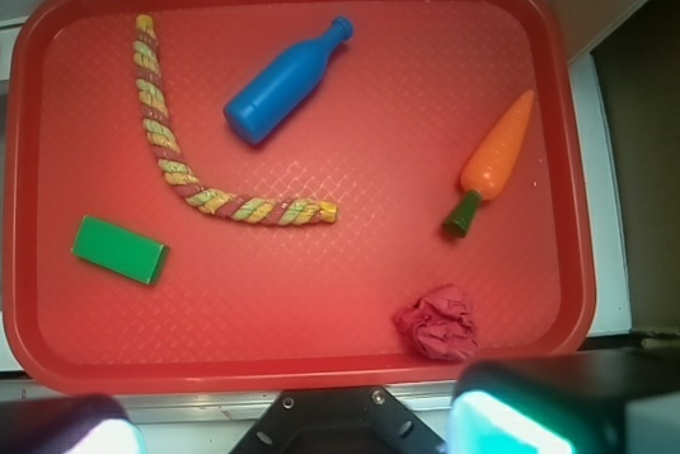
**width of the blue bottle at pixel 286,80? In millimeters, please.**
33 mm.

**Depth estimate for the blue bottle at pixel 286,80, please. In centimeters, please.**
27.6 cm.

